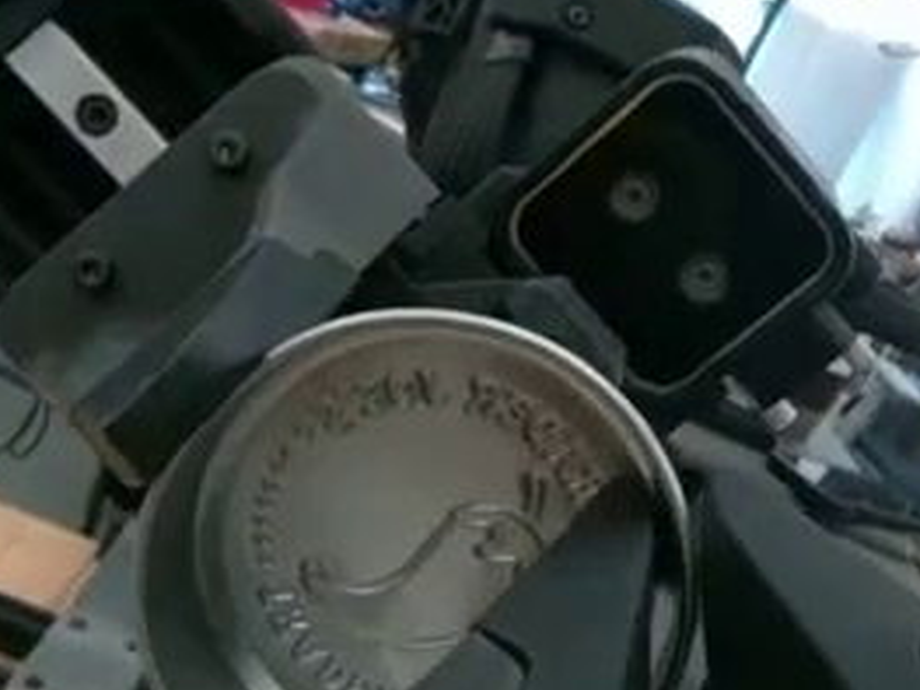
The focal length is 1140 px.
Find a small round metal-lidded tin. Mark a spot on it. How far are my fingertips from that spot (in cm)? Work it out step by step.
Where the fingertips would meet: pixel (684, 540), depth ≈ 11.0 cm
Small round metal-lidded tin: pixel (397, 467), depth ≈ 10.9 cm
Forward = object depth − fingertip depth = 10.9 − 11.0 = -0.1 cm
Right of the fingertips ≈ -2.8 cm
Down from the fingertips ≈ -0.7 cm
Straight-line distance = √(forward² + right² + down²) = √((-0.1)² + (-2.8)² + (-0.7)²) = 2.9 cm
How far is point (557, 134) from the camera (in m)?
0.243
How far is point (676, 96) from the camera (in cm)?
18.8
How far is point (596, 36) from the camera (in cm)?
24.3
